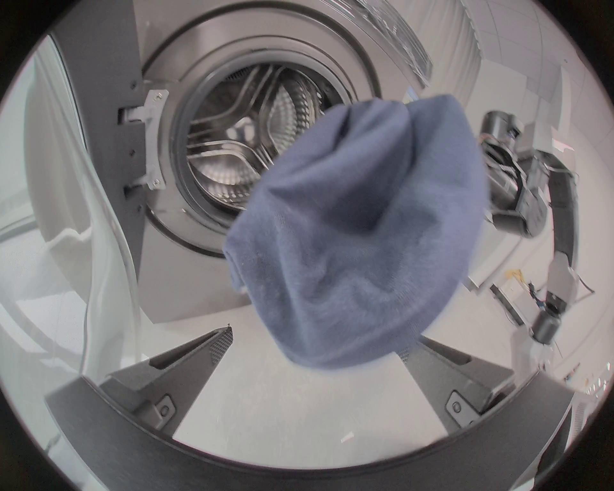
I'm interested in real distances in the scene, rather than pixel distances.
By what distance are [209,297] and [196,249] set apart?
0.169 metres

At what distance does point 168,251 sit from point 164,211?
0.074m

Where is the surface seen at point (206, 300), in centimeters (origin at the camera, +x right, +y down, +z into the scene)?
(-25.8, 14.1, 37.6)

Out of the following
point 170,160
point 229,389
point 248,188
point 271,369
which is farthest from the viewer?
point 248,188

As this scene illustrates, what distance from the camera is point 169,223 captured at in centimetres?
22.0

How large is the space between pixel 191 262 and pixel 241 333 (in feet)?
0.902

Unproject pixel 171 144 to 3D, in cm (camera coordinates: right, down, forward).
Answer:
(-17.2, -12.8, 15.5)

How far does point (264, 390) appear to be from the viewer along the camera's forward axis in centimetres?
33.1

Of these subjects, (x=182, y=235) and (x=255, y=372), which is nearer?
(x=182, y=235)

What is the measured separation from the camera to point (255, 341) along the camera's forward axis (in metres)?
0.431

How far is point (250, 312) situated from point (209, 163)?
485 millimetres

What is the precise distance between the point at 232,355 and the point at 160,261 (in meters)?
0.309

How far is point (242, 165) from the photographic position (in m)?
0.489

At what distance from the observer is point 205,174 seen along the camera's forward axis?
43.9cm

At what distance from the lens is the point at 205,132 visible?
1.183 feet

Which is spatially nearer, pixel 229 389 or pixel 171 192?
pixel 171 192

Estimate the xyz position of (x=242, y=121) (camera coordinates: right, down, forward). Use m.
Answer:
(-0.181, -0.350, 0.385)

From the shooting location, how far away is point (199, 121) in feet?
1.093

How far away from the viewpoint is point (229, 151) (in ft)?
1.427

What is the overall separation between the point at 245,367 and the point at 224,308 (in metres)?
0.177

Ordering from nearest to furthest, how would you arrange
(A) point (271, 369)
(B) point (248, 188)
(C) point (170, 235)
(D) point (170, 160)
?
(D) point (170, 160) < (C) point (170, 235) < (A) point (271, 369) < (B) point (248, 188)

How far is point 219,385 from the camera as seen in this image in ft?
0.996

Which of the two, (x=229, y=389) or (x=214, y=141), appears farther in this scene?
(x=214, y=141)
